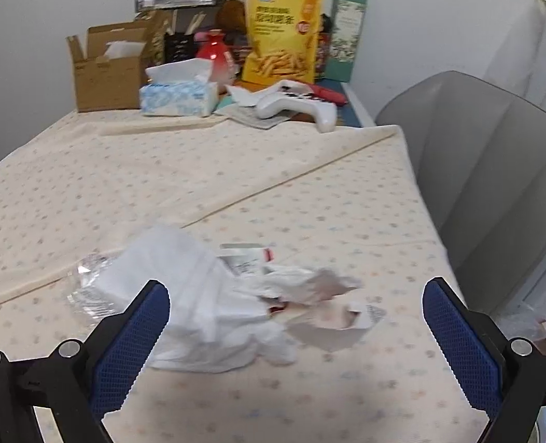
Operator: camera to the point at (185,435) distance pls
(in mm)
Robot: 175 millimetres.
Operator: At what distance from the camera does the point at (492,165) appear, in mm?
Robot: 513 millimetres.
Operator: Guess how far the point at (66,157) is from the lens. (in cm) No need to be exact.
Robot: 42 centimetres.
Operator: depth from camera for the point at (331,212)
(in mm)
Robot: 377 millimetres.
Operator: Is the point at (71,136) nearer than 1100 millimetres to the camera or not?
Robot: Yes.
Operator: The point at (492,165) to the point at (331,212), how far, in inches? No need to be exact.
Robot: 16 inches.
